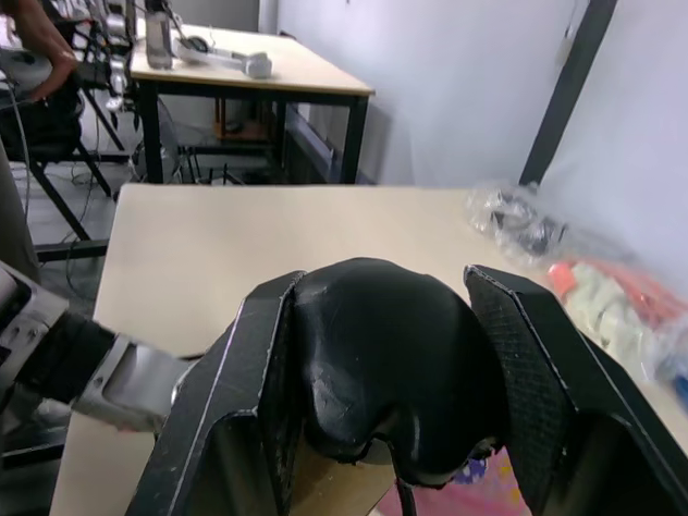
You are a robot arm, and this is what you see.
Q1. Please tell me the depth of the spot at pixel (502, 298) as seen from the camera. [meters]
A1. roughly 0.076 m

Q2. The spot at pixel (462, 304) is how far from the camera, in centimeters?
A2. roughly 8.6 cm

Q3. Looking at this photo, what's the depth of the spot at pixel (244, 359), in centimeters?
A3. roughly 6.3 cm

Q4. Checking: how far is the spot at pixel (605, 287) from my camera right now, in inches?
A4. roughly 23.4 in

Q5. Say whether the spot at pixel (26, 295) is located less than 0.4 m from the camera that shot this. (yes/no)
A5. yes

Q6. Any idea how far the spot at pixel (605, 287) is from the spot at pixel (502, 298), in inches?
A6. roughly 24.5 in

